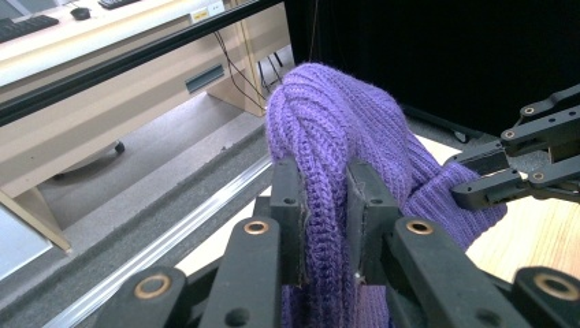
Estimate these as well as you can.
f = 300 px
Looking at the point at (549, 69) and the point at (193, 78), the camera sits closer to the point at (549, 69).
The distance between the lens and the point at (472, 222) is 0.20 metres.
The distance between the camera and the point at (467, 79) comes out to 1.23 metres.
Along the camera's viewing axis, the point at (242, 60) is 1.51 metres out.
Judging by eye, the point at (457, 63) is 1.21 metres from the camera.
